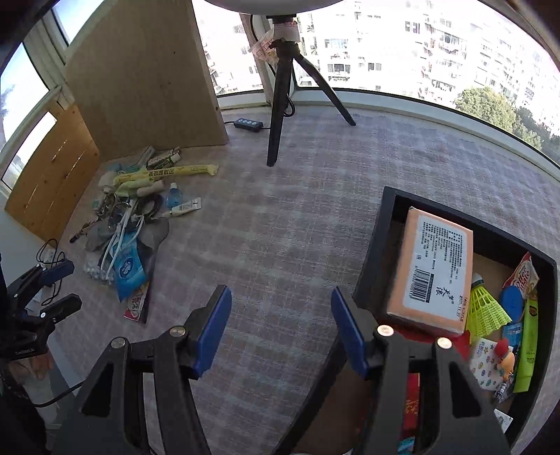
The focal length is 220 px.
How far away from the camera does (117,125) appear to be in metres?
0.394

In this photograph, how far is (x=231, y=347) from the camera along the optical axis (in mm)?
212

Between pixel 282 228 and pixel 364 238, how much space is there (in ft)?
0.327

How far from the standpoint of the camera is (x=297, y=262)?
243 millimetres

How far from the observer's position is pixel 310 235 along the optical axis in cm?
25.5

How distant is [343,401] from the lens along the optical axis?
0.160 m

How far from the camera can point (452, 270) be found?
0.151 meters

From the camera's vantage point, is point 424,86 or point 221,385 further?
point 424,86

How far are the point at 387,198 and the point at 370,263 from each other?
0.074 metres

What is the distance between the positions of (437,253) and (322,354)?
150 millimetres

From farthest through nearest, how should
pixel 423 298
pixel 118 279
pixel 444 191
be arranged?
pixel 118 279
pixel 444 191
pixel 423 298

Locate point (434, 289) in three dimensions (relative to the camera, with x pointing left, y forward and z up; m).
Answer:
(-0.135, 0.149, -0.049)

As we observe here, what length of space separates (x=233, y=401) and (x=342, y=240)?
0.225 m

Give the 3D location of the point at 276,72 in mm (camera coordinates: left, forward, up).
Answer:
(6, 234, 219)

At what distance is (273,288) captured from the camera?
0.769 feet

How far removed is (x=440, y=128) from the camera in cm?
29.8

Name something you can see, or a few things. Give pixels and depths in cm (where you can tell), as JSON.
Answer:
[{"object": "black tray", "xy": [370, 266], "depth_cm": 17.6}, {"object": "green tube", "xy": [528, 347]}, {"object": "yellow shuttlecock", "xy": [486, 310]}, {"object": "orange box", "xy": [432, 277], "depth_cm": 15.4}, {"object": "ring-light tripod", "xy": [280, 88]}]

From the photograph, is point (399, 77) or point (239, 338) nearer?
point (239, 338)
